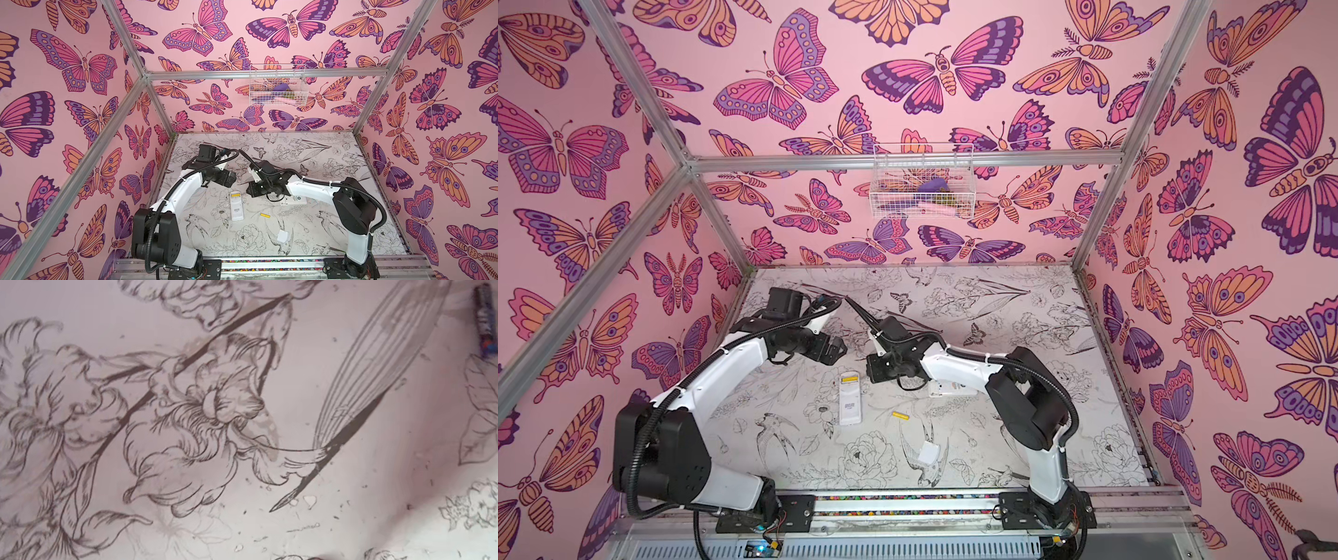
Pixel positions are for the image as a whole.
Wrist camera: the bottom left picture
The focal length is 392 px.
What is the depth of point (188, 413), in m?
0.22
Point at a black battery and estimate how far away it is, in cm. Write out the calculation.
Pixel: (485, 320)
Endpoints: (481, 283), (489, 359)
Apparent size = √((489 - 481)² + (359 - 283)²) = 76 px
True size ≈ 4.5 cm
Distance from the camera = focal length × true size / apparent size = 392 × 4.5 / 76 = 23.2 cm
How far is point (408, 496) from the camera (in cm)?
23.3
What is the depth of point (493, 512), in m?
0.24
